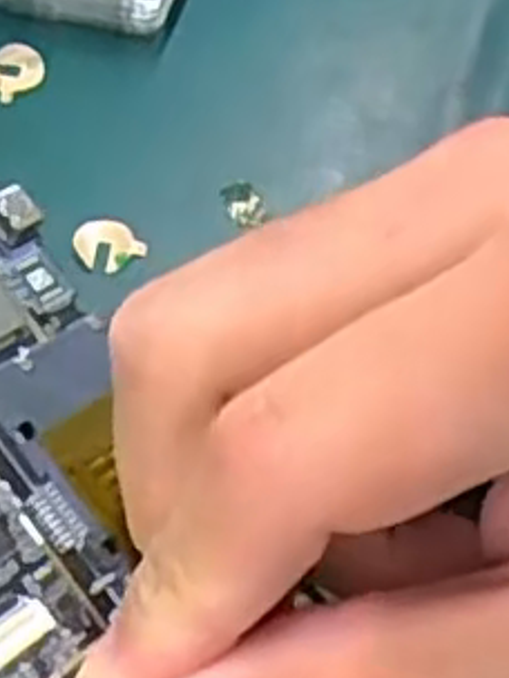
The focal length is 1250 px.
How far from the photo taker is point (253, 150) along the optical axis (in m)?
0.370

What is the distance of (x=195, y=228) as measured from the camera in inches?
14.11

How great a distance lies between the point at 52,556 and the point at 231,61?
0.229 metres

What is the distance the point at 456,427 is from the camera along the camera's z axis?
152mm

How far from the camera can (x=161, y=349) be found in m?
0.168

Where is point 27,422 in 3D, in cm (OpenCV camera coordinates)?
(-3.6, 1.3, 19.7)

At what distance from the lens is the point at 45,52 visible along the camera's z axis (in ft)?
1.266

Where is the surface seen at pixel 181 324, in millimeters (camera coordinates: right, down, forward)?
(-10, -2, 167)

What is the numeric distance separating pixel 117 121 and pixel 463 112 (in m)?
0.105

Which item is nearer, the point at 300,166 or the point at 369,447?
the point at 369,447

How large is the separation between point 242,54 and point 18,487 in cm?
22.5

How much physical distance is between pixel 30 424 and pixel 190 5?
0.768 ft

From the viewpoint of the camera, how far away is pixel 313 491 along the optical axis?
0.155 metres

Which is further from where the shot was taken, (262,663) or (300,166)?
(300,166)

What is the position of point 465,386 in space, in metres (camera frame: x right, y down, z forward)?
(0.025, 0.005, 0.151)

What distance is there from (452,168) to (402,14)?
24.7 cm

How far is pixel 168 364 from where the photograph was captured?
0.168m

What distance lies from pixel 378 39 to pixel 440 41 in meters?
0.019

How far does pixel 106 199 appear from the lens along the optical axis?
0.359 m

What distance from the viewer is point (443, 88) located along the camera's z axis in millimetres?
380

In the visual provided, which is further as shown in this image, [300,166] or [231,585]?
[300,166]
